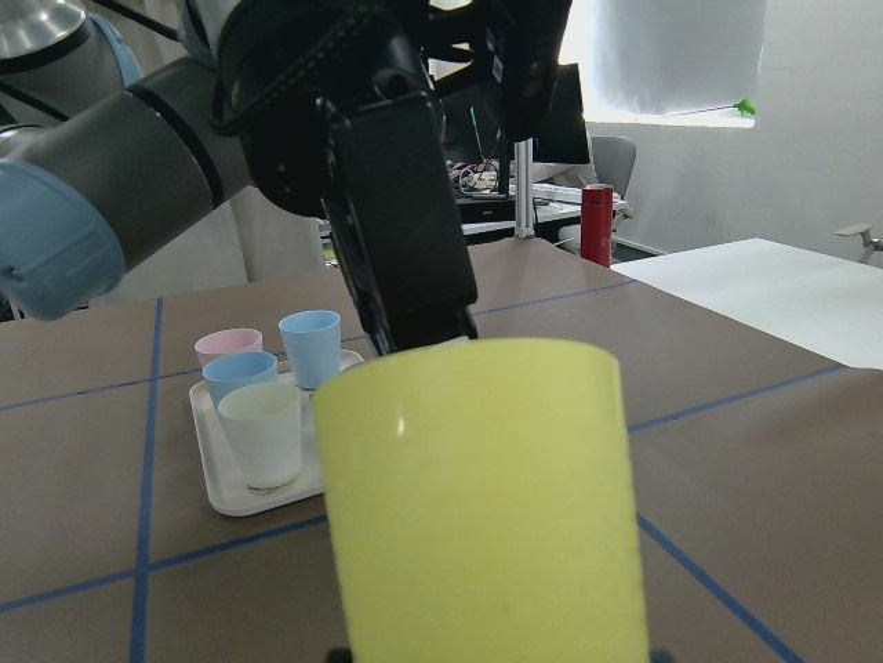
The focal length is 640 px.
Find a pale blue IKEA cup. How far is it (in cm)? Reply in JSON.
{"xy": [311, 332], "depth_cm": 76.9}
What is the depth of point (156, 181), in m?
0.326
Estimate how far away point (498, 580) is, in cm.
12.7
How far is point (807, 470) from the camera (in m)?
0.591
